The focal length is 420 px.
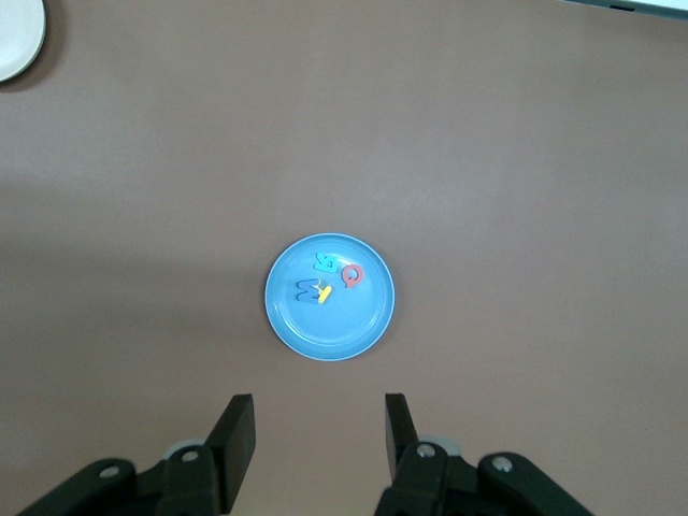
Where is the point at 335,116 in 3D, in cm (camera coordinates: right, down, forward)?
(-1.6, -21.9, 63.5)

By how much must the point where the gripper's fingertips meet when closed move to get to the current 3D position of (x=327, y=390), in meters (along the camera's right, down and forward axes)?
(-0.020, 0.152, 0.508)

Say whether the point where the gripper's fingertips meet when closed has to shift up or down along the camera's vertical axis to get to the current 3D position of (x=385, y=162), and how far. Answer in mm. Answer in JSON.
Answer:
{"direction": "up", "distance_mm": 210}

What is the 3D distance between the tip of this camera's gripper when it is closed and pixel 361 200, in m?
0.508

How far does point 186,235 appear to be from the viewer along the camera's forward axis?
2.118 feet

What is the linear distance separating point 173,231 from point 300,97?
0.285 meters

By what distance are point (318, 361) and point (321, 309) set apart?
8.7 cm

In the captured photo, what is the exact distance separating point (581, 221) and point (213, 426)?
676 mm

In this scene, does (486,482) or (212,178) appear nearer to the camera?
(486,482)

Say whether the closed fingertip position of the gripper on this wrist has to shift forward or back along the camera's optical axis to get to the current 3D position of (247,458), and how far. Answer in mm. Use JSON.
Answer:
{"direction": "back", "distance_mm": 19}

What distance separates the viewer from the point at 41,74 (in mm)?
619

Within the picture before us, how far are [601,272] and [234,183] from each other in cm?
59.9

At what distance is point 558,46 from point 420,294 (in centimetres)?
43.6

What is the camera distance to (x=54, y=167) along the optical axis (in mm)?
631

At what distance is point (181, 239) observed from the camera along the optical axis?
64.6 centimetres

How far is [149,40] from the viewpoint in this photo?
61.9 cm

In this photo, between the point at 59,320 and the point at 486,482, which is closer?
the point at 486,482

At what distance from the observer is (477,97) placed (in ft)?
2.091

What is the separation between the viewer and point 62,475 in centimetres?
67.2

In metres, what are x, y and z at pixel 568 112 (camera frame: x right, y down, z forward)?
(0.345, -0.230, 0.642)

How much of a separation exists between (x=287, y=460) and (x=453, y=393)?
0.960 feet

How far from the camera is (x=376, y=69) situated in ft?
2.068

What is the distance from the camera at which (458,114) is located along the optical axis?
2.096ft

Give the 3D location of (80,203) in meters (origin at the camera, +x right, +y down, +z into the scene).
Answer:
(-0.412, -0.087, 0.637)
